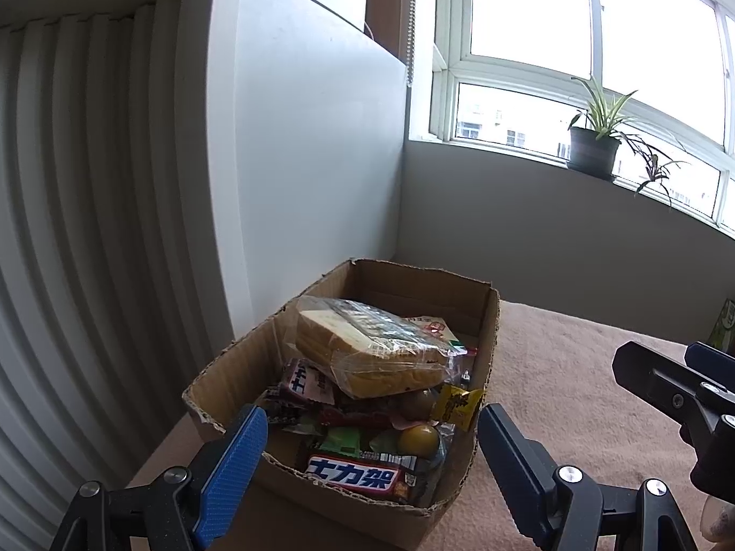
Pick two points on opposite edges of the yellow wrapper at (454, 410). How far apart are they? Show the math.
Physical span ~ 2.6 cm
Edge pixels: (450, 424), (462, 387)
Span in the image = sqrt((462 - 450)**2 + (424 - 387)**2) = 39 px
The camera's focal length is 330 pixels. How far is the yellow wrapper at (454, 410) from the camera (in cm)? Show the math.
Depth = focal length * physical span / span in the image = 330 * 2.6 / 39 = 22.0 cm
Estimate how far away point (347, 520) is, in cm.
15.0
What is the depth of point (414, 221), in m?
0.839
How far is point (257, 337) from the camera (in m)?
0.240
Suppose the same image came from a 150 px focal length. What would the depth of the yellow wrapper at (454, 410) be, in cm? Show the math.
Depth = focal length * physical span / span in the image = 150 * 2.6 / 39 = 10.0 cm
